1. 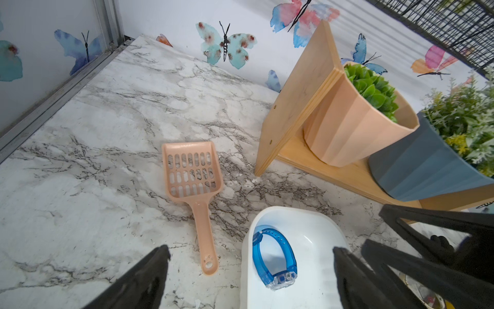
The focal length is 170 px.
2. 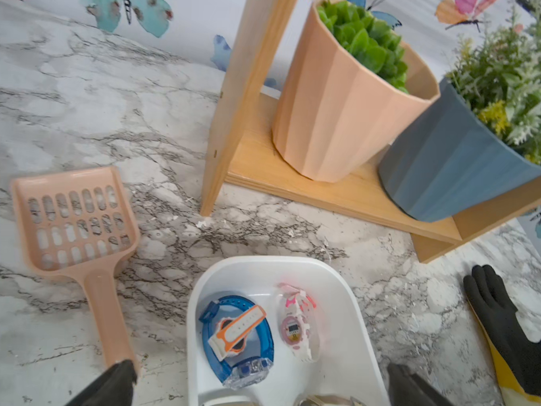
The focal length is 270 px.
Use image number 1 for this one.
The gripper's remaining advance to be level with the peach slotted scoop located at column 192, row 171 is 19.9 centimetres.
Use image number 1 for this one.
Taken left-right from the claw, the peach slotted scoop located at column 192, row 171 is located 10.0 centimetres left.
